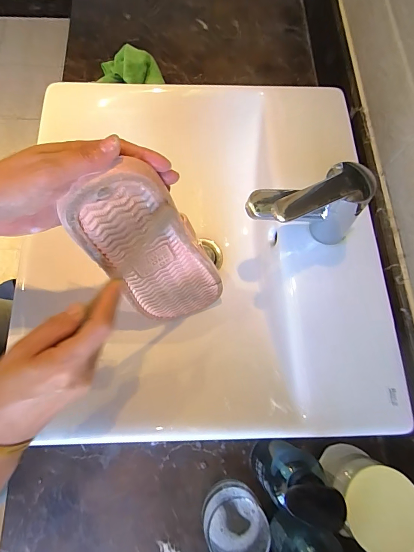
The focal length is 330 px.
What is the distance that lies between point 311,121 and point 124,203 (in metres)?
0.37

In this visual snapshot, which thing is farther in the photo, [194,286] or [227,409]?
[194,286]

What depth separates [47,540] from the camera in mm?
422

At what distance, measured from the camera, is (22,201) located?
0.21 m

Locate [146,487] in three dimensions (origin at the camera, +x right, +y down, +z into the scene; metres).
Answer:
(-0.079, 0.272, 0.442)

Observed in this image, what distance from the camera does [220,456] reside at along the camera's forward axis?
460 mm

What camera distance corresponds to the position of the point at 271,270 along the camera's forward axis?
438mm

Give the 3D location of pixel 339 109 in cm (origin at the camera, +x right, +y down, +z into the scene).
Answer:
(19.5, -24.6, 48.6)

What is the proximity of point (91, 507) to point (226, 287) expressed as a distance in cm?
33.1

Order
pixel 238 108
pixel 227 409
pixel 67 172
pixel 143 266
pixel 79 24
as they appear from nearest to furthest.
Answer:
pixel 67 172
pixel 143 266
pixel 227 409
pixel 238 108
pixel 79 24

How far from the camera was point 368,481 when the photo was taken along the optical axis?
1.247 ft

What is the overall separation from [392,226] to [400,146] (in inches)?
4.16

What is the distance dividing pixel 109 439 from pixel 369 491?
11.12 inches

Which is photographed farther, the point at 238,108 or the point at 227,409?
the point at 238,108

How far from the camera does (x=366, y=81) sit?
0.51 metres

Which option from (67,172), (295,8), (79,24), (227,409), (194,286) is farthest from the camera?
(295,8)

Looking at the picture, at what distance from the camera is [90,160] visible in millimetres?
219

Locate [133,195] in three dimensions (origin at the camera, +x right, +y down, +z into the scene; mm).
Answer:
(-57, -63, 253)

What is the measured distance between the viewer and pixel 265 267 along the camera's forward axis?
46.7 centimetres

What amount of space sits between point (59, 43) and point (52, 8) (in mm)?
164

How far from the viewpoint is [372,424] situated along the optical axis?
0.35 m

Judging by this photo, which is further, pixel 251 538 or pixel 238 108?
pixel 238 108

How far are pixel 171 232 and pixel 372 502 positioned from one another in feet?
1.17
